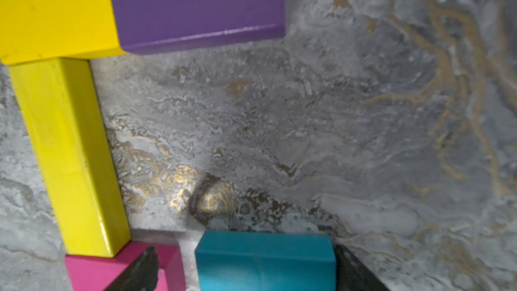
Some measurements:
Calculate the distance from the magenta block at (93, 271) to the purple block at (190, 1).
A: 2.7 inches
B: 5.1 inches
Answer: B
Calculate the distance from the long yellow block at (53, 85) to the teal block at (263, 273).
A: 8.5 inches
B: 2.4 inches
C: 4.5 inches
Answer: C
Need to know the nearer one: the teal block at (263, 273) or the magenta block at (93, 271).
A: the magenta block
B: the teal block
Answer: B
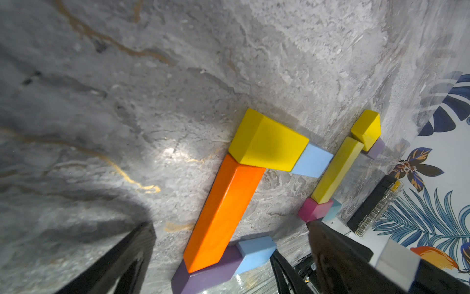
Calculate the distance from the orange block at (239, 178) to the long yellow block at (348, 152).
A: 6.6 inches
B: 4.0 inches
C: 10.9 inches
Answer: A
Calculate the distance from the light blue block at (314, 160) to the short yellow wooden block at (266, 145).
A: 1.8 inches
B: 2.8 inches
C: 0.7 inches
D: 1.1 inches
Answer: B
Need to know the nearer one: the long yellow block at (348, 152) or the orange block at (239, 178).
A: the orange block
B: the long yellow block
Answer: A
